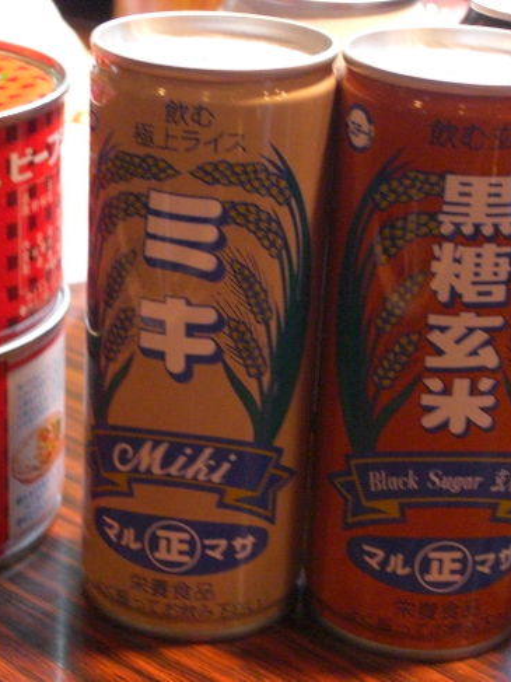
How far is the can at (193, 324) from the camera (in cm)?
40.6
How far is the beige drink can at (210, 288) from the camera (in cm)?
40.6
